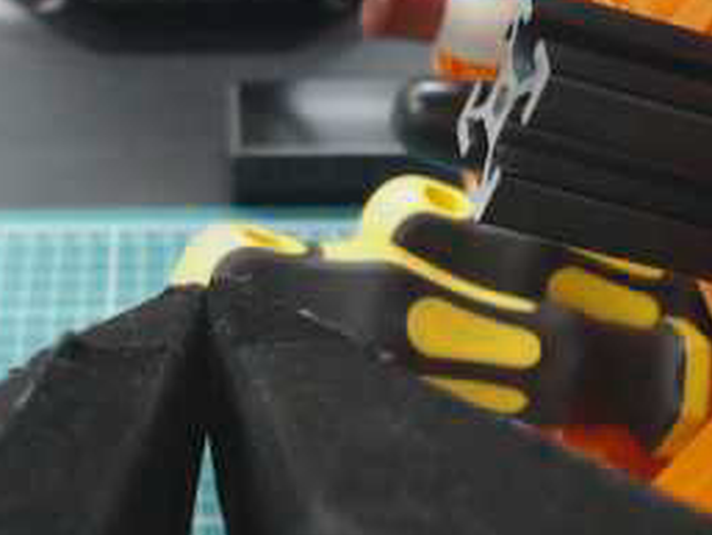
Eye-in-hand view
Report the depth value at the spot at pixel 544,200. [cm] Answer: Approximately 19.7cm.
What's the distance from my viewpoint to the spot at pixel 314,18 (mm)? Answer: Approximately 757mm.
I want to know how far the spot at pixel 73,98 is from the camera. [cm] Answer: Approximately 70.1cm.
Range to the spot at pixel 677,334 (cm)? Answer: Approximately 33.4cm.
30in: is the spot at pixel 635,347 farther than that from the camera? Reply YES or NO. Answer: NO.
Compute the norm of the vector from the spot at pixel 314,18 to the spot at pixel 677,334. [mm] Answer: Approximately 444mm.
